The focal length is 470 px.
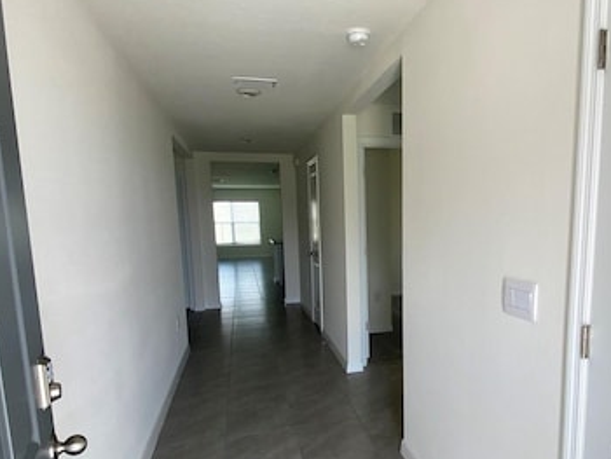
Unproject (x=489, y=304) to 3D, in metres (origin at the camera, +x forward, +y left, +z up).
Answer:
(1.62, -0.68, -0.28)

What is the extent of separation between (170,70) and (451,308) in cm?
231

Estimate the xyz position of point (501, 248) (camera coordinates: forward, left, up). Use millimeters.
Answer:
(1542, -684, -69)

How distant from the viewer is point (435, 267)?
6.92ft

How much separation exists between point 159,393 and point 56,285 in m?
1.90

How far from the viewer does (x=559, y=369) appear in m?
1.24

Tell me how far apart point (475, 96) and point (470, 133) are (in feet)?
0.42

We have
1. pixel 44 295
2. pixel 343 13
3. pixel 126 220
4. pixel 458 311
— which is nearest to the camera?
pixel 44 295

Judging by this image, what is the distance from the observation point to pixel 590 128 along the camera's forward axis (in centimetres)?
113

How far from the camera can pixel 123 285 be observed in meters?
2.54

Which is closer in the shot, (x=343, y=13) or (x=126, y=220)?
(x=343, y=13)

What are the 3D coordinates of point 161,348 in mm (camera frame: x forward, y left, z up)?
(3509, 1017, -884)

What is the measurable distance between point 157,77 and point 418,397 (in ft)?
8.59

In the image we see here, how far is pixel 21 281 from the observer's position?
101cm

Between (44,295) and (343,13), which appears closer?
(44,295)

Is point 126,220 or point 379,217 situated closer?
point 126,220

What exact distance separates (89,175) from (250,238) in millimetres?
13847

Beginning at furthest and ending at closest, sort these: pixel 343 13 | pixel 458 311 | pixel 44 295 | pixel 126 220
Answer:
pixel 126 220, pixel 343 13, pixel 458 311, pixel 44 295

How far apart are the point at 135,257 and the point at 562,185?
7.81 feet

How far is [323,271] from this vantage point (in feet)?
17.2

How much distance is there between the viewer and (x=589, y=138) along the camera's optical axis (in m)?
1.13

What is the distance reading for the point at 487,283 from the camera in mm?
1630

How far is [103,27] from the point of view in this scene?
2509mm
